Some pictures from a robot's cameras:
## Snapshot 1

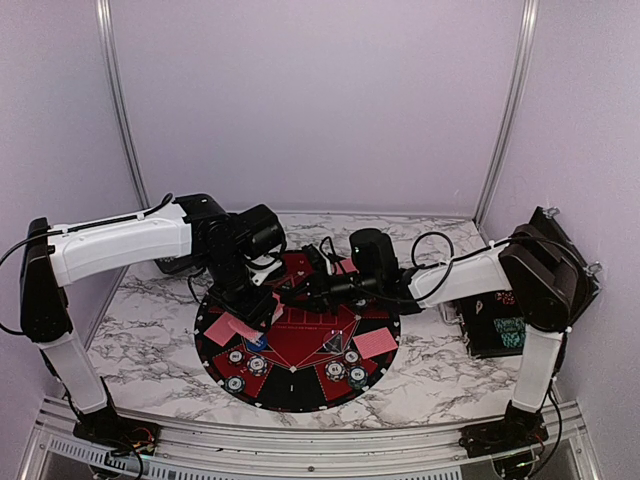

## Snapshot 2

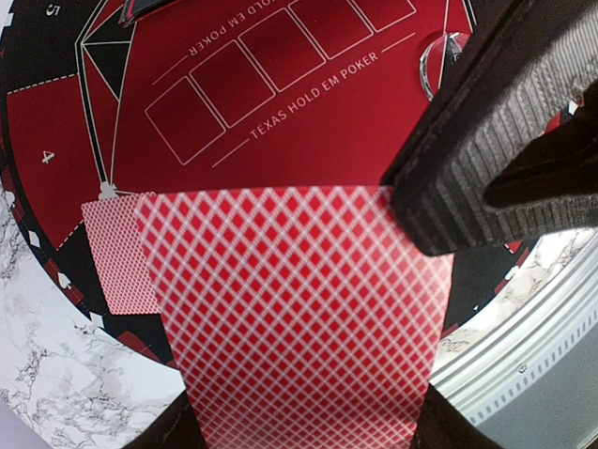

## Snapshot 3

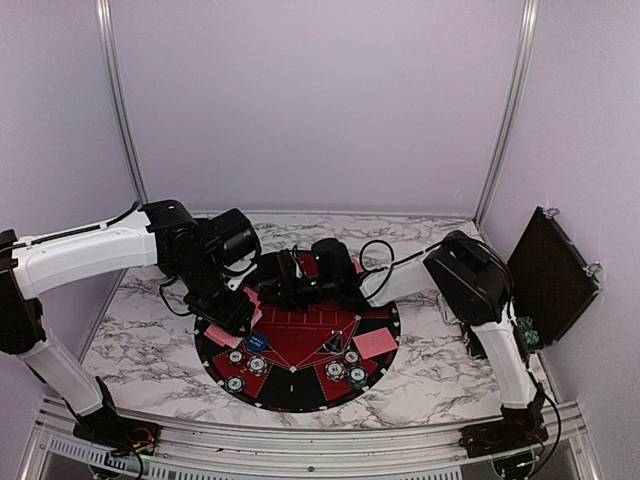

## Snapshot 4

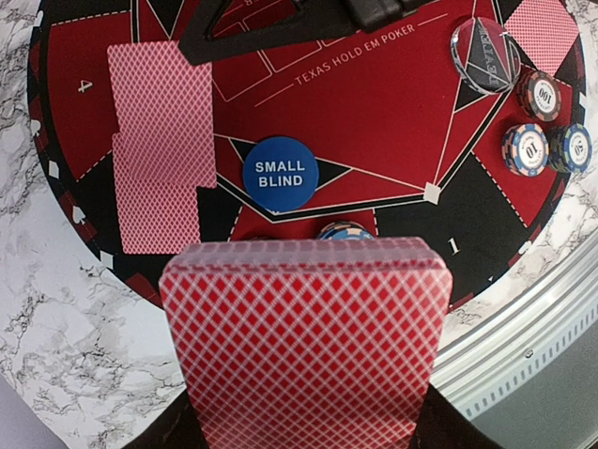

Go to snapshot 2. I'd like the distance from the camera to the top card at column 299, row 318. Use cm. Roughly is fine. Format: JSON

{"answer_cm": 6}

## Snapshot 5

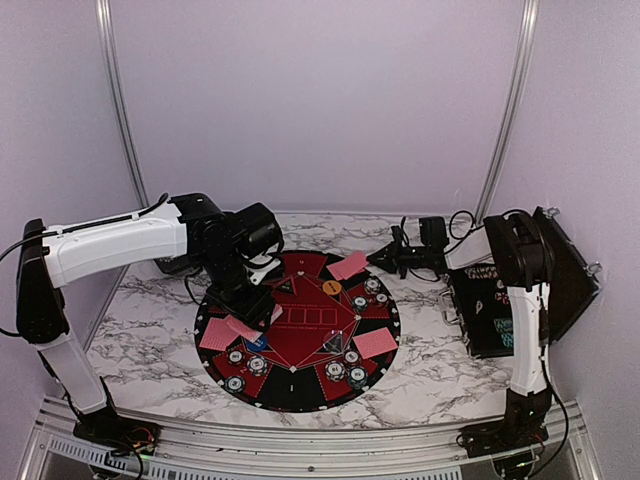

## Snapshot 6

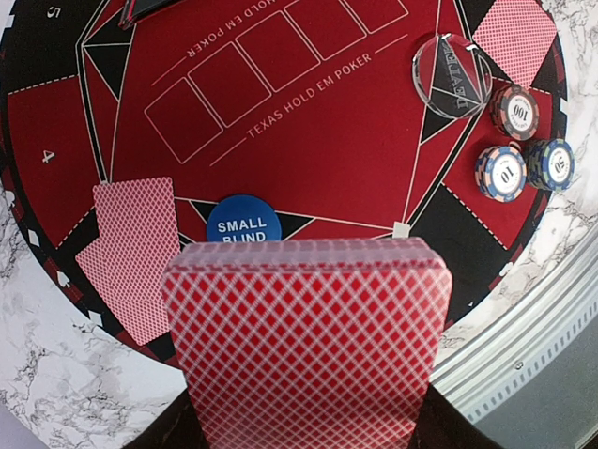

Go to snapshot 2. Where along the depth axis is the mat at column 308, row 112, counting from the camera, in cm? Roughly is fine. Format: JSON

{"answer_cm": 18}

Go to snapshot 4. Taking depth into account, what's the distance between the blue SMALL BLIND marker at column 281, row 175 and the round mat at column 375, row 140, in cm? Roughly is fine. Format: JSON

{"answer_cm": 7}

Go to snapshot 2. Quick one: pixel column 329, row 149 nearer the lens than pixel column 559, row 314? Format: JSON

{"answer": true}

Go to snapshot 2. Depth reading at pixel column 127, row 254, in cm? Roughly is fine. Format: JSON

{"answer_cm": 20}

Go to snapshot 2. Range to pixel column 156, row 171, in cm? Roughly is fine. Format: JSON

{"answer_cm": 19}

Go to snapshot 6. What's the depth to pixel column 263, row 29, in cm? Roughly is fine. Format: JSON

{"answer_cm": 17}

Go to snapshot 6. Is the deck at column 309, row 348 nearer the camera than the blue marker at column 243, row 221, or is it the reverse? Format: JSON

{"answer": "deck"}

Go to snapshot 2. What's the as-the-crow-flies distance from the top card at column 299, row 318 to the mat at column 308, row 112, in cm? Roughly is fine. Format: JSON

{"answer_cm": 15}

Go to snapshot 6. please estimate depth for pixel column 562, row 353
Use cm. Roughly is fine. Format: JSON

{"answer_cm": 26}

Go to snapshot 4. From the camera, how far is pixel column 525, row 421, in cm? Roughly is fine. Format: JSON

{"answer_cm": 29}

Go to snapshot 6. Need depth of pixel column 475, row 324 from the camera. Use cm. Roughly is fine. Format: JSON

{"answer_cm": 24}

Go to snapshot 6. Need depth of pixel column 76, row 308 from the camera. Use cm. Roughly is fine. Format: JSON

{"answer_cm": 22}

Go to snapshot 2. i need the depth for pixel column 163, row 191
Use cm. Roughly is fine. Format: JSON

{"answer_cm": 19}

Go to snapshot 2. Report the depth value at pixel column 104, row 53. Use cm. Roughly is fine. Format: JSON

{"answer_cm": 17}

